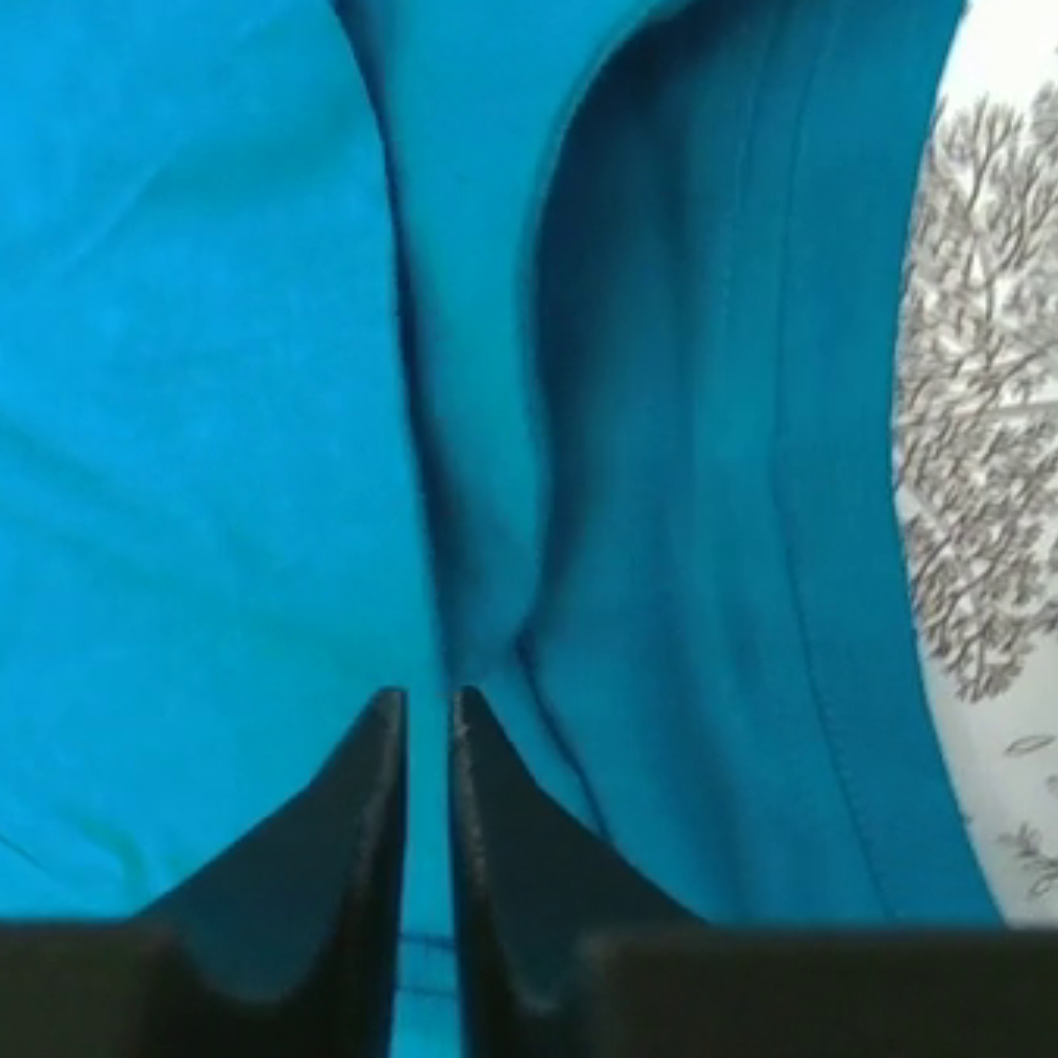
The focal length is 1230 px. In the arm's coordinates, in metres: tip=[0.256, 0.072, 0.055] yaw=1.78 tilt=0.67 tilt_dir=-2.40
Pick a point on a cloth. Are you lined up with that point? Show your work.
Cloth: pixel (92, 283)
Going straight down, the gripper lands at: (521, 615)
Error right in the picture ≈ -0.066 m
Error up in the picture ≈ 0.047 m
Picture right, in the arm's axes = (cos(yaw), sin(yaw)) = (cos(1.78), sin(1.78)) = (-0.208, 0.978)
Picture up, in the arm's axes = (-sin(yaw), cos(yaw)) = (-0.978, -0.208)
Move = error right × picture right + error up × picture up = -0.066 × (-0.208, 0.978) + 0.047 × (-0.978, -0.208) = (-0.032, -0.074) m
New position = tip + move = (0.256, 0.072) + (-0.032, -0.074) = (0.224, -0.002) m
Distance to move = √((-0.032)² + (-0.074)²) = 0.081 m
Lined up (within 0.02 m)? 0.081 ≥ 0.02, so no
